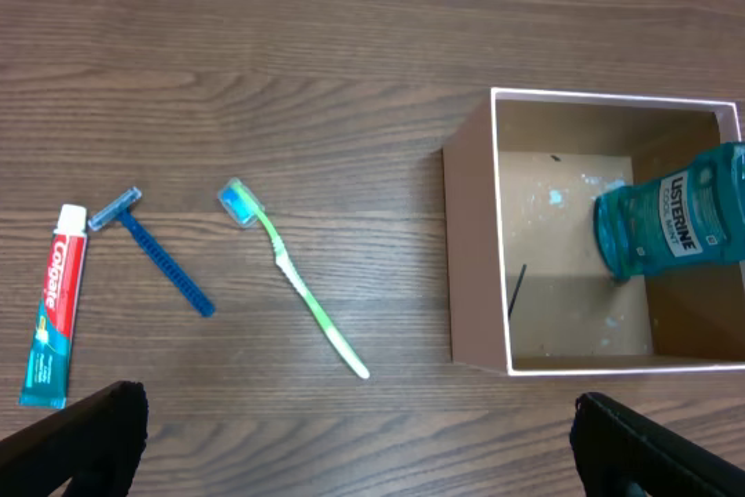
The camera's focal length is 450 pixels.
[request] Where does the toothpaste tube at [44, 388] sit laterally compared with the fingertips? I need it in inches. Digits only. Count right as positive.
[reply] -8.7
[request] Determine how far the end effector tips are from the toothbrush at [237, 199]. I need it in inches. Digits only.
[reply] 11.2
[request] how much distance between gripper fingers and the bottle at [709, 213]
I need it in inches. Digits only.
[reply] 12.1
[request] Approach-axis distance from fingertips to the blue razor, please. I need it in inches. Digits only.
[reply] 9.5
[request] Looking down the gripper's axis, how far ahead of the tips is the toothpaste tube? I need it in inches. Digits only.
[reply] 6.6
